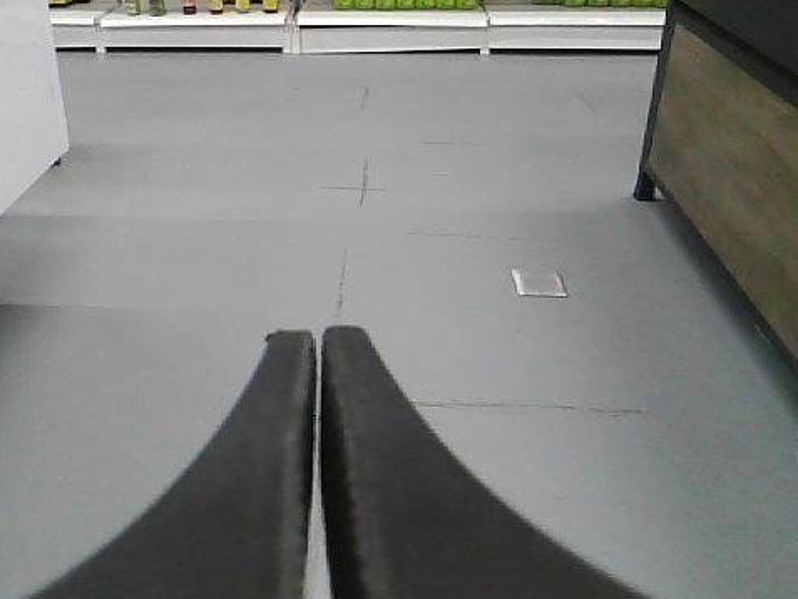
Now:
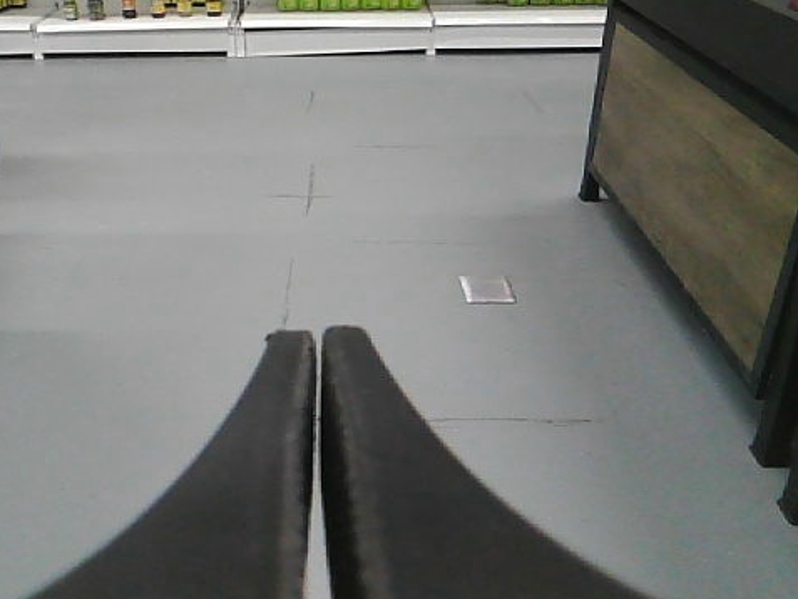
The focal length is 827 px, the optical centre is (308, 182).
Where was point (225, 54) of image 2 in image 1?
[280, 50]
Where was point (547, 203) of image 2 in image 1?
[601, 201]
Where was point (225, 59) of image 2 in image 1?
[280, 55]
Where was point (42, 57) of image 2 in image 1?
[104, 51]
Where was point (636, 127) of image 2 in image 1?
[693, 127]
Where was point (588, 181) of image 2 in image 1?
[643, 181]
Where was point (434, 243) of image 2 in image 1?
[486, 237]
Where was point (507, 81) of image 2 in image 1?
[562, 81]
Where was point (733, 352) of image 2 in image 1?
[787, 349]
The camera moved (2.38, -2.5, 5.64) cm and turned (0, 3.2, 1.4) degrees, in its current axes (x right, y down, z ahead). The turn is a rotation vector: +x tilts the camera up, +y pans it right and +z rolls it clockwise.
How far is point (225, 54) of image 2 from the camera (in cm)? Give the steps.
Match in image 1: (280, 50)
Lens distortion: small
Without the rotation = (280, 50) rotated by (0, -3.2, -1.4) degrees = (230, 51)
Parallax in x = 230 - 225 = 5 px, too small to triangulate
Depth ~ 396.6 cm
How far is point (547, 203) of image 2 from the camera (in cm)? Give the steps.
Match in image 1: (601, 201)
Lens distortion: small
Without the rotation = (601, 201) rotated by (0, -3.2, -1.4) degrees = (550, 194)
Parallax in y = 194 - 203 = -9 px, too small to triangulate
Depth ~ 240.3 cm
